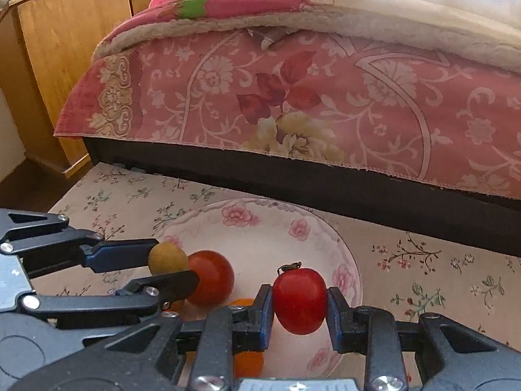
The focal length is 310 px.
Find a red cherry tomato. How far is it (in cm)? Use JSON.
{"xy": [297, 290], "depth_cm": 13.0}
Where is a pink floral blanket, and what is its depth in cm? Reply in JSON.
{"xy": [402, 111], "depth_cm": 21.3}
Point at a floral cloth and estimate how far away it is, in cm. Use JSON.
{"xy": [411, 273], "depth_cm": 23.4}
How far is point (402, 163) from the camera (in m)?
0.232
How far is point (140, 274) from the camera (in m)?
0.218
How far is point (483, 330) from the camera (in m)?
0.188
